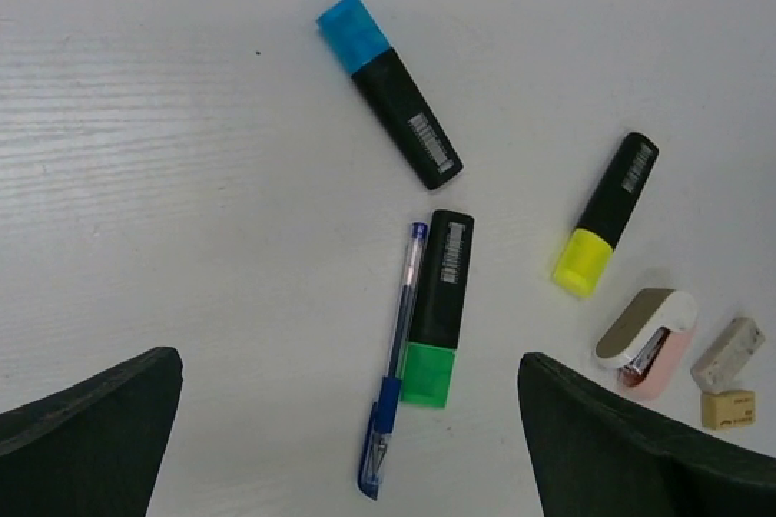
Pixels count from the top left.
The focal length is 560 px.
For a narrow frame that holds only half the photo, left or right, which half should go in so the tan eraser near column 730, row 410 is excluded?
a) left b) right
a)
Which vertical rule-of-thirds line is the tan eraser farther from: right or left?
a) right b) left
b)
